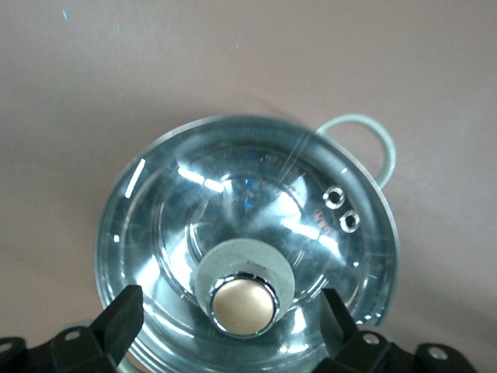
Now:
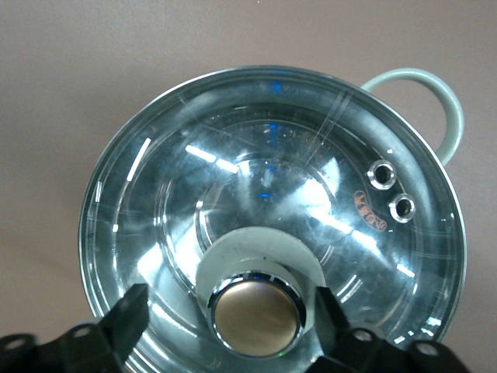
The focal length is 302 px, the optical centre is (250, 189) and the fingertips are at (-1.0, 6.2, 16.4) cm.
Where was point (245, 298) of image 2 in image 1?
[235, 293]
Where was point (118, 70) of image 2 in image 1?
[114, 101]
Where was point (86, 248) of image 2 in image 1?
[100, 258]
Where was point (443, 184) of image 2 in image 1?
[380, 203]
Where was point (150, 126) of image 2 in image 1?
[152, 157]
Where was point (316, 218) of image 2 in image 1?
[288, 228]
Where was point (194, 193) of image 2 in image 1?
[185, 209]
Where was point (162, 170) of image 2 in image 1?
[161, 191]
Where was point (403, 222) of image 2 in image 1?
[351, 232]
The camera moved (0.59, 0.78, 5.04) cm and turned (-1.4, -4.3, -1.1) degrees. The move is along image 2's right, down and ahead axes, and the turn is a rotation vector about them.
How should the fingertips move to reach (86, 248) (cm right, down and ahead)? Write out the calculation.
Same point in image 1: (100, 258)
Lens distortion: small
Corrected for the turn = (100, 258) rotated by (1.4, 4.3, 1.1) degrees = (127, 246)
Parallax in x = 127 - 86 = 41 px
Pixels from centre = 127 - 250 = -123 px
Depth = (focal length × move right - pixels from centre × move ahead) / parallax = (302 × 0.59 - (-123) × 5.04) / 41 = (178.18 - (-619.92)) / 41 = 798.1 / 41 = 19.5 cm
Right of the camera = (x - centre x) × depth / focal length = (86 - 250) × 19.5 / 302 = -10.6 cm
Down from the camera = (y - centre y) × depth / focal length = (248 - 189) × 19.5 / 302 = 3.8 cm
From the fingertips = (right, down, depth) - fingertips = (-10.6, 3.8, 19.5) - (-1.0, 6.2, 16.4) = (-9.6, -2.4, 3.1) cm
If I closed now, would that point be between the fingertips? no
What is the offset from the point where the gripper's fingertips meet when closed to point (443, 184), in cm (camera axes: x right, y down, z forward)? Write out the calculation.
Same point in image 1: (380, 203)
Lens distortion: small
Corrected for the turn = (380, 203) rotated by (1.4, 4.3, 1.1) degrees = (407, 199)
Parallax in x = 407 - 443 = -36 px
Pixels from centre = 407 - 250 = 157 px
Depth = (focal length × move right - pixels from centre × move ahead) / parallax = (302 × 0.59 - 157 × 5.04) / (-36) = (178.18 - 791.28) / (-36) = -613.1 / (-36) = 17.0 cm
Right of the camera = (x - centre x) × depth / focal length = (443 - 250) × 17.0 / 302 = 10.9 cm
Down from the camera = (y - centre y) × depth / focal length = (184 - 189) × 17.0 / 302 = -0.3 cm
From the fingertips = (right, down, depth) - fingertips = (10.9, -0.3, 17.0) - (-1.0, 6.2, 16.4) = (11.9, -6.5, 0.6) cm
If I closed now, would that point be between the fingertips? no
